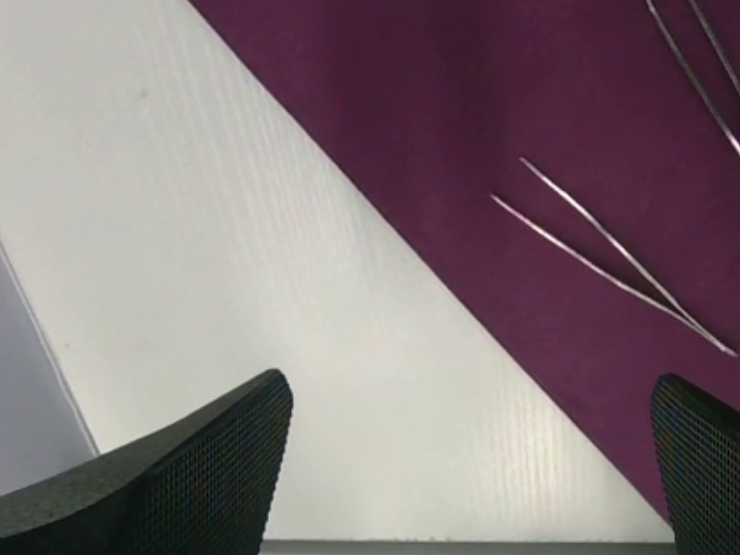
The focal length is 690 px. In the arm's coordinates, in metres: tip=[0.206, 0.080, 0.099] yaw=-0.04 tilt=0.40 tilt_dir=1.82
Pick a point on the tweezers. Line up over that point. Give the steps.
Tweezers: at (668, 306)
Spot straight below the gripper: (503, 234)
Gap right in the picture ≈ 0.056 m
Gap up in the picture ≈ -0.024 m
Picture right, in the arm's axes = (cos(yaw), sin(yaw)) = (cos(-0.04), sin(-0.04)) = (0.999, -0.040)
Picture up, in the arm's axes = (-sin(yaw), cos(yaw)) = (0.040, 0.999)
Move = gap right · picture right + gap up · picture up = 0.056 · (0.999, -0.040) + (-0.024) · (0.040, 0.999) = (0.055, -0.026) m
Target = tip + move = (0.206, 0.080) + (0.055, -0.026) = (0.261, 0.054) m
Length of the move = √(0.055² + (-0.026)²) = 0.061 m
Lined up already (within 0.02 m)? 0.061 ≥ 0.02, so no
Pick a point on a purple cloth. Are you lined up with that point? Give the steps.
Purple cloth: at (449, 23)
Spot straight below the gripper: (503, 234)
Gap right in the picture ≈ -0.018 m
Gap up in the picture ≈ 0.065 m
Picture right, in the arm's axes = (cos(yaw), sin(yaw)) = (cos(-0.04), sin(-0.04)) = (0.999, -0.040)
Picture up, in the arm's axes = (-sin(yaw), cos(yaw)) = (0.040, 0.999)
Move = gap right · picture right + gap up · picture up = -0.018 · (0.999, -0.040) + 0.065 · (0.040, 0.999) = (-0.015, 0.066) m
Target = tip + move = (0.206, 0.080) + (-0.015, 0.066) = (0.191, 0.146) m
Length of the move = √((-0.015)² + 0.066²) = 0.068 m
Lined up (within 0.02 m)? 0.068 ≥ 0.02, so no
